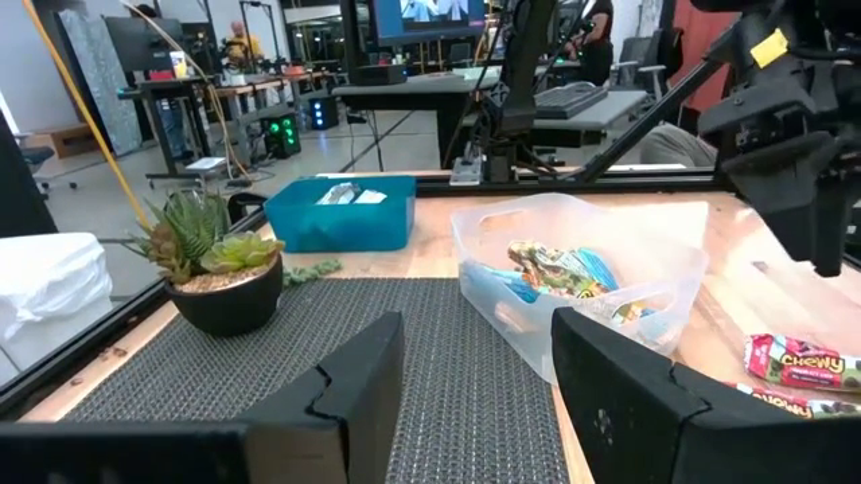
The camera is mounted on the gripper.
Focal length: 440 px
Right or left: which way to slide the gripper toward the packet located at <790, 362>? right
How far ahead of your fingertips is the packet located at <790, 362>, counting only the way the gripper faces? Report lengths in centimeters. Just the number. 16.4
